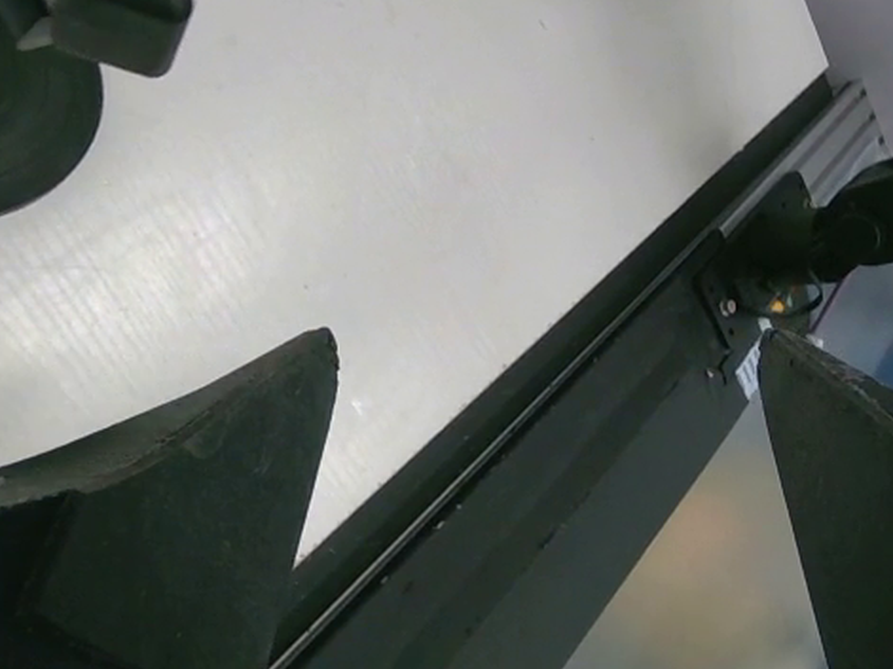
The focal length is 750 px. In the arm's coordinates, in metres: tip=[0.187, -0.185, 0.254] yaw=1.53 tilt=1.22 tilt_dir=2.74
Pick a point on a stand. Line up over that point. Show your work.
Stand: pixel (12, 131)
Spot straight below the gripper: (167, 376)
Offset right in the picture ≈ -0.068 m
Offset up in the picture ≈ 0.090 m
Picture right, in the arm's axes = (cos(yaw), sin(yaw)) = (cos(1.53), sin(1.53)) = (0.041, 0.999)
Picture up, in the arm's axes = (-sin(yaw), cos(yaw)) = (-0.999, 0.041)
Move = offset right × picture right + offset up × picture up = -0.068 × (0.041, 0.999) + 0.090 × (-0.999, 0.041) = (-0.093, -0.064) m
Target = tip + move = (0.187, -0.185) + (-0.093, -0.064) = (0.094, -0.249) m
Length of the move = √((-0.093)² + (-0.064)²) = 0.113 m
Lined up before the move (within 0.02 m)? 0.113 ≥ 0.02, so no
